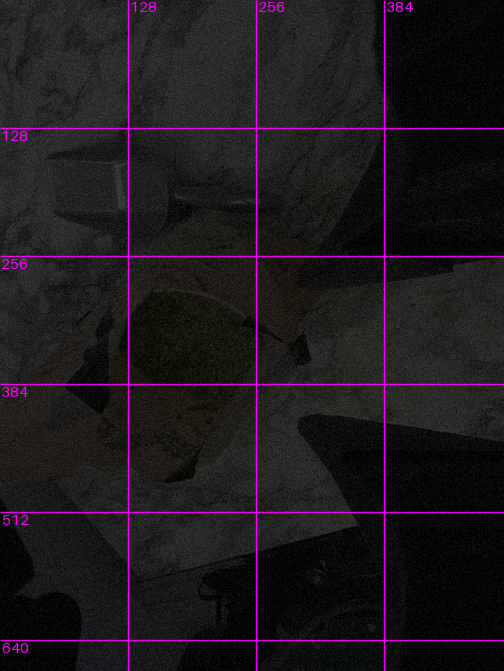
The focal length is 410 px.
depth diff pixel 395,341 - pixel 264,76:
4.7 centimeters
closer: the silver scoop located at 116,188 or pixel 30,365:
the silver scoop located at 116,188
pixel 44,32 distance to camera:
36.1 centimeters
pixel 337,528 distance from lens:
47.1 centimeters
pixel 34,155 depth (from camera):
41.7 centimeters
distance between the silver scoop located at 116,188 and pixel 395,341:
29.6 centimeters
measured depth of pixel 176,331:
35.2 centimeters
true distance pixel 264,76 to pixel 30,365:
46.2 centimeters
